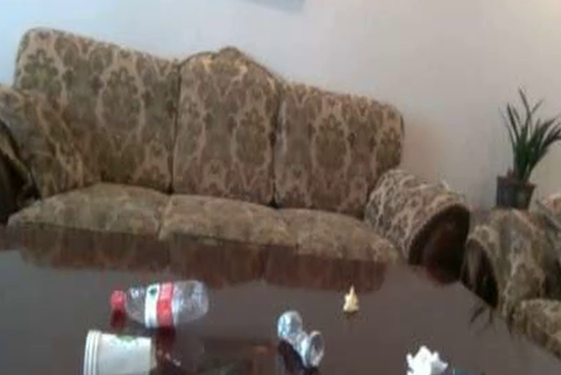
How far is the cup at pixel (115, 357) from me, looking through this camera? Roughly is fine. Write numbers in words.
seventy-three centimetres

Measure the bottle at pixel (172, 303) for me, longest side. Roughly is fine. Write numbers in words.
twenty-one centimetres

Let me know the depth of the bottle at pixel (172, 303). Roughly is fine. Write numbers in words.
ninety-two centimetres

